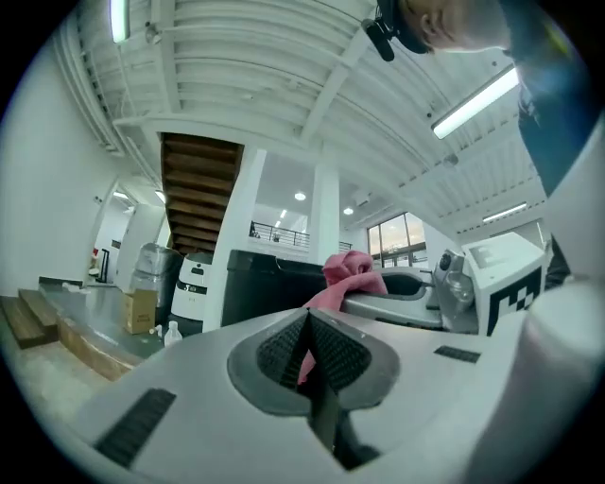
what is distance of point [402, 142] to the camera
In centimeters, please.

144.6 cm.

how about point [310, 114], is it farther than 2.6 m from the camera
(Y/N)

N.

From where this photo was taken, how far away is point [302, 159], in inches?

66.9 in.

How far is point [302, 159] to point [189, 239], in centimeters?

271.9 cm.

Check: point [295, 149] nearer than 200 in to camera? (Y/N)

Y.

